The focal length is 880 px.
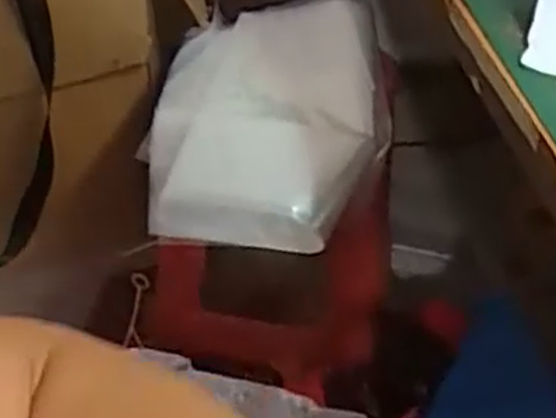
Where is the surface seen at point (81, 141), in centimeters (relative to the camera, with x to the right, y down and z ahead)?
(-27.1, -9.3, 121.4)

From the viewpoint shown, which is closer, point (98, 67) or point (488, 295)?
point (98, 67)

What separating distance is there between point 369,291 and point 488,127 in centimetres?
42.6

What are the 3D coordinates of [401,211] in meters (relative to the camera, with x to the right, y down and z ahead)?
(0.245, 0.004, 1.771)

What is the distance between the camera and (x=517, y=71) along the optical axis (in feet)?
2.572

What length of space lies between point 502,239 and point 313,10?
597mm

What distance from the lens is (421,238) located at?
1753mm

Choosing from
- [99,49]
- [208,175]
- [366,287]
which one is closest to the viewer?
[208,175]

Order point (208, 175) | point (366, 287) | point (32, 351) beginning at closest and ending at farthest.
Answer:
point (32, 351)
point (208, 175)
point (366, 287)

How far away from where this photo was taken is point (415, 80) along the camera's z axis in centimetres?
173.9

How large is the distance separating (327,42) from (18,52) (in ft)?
1.349

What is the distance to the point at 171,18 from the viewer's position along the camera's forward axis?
1.242 meters

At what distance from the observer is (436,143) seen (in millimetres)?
1707

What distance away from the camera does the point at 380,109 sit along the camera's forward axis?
1.151m

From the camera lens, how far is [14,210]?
4.226ft

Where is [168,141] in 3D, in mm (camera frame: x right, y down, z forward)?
(-138, -85, 1109)

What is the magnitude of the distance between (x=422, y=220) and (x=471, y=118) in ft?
0.757

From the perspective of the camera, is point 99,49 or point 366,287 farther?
point 366,287

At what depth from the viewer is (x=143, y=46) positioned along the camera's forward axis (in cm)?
122.7

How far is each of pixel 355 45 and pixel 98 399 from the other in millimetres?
938

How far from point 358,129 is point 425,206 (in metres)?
0.638

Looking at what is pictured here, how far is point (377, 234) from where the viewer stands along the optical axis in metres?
1.337
